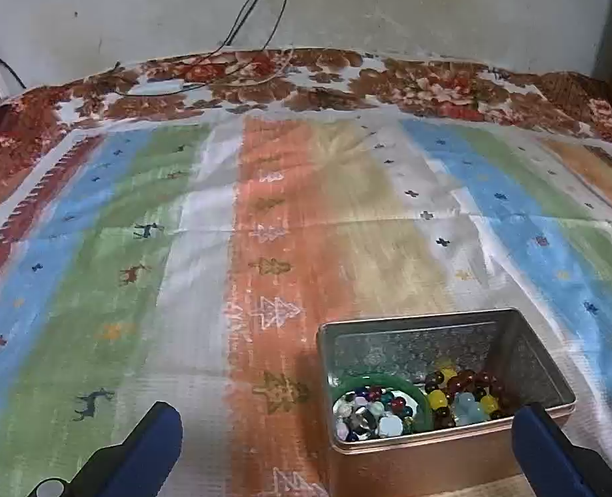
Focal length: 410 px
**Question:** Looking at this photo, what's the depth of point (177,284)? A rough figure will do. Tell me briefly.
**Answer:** 37 centimetres or so.

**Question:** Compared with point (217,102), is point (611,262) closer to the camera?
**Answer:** Yes

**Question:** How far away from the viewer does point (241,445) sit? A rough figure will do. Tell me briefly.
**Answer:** I'd say 24 centimetres.

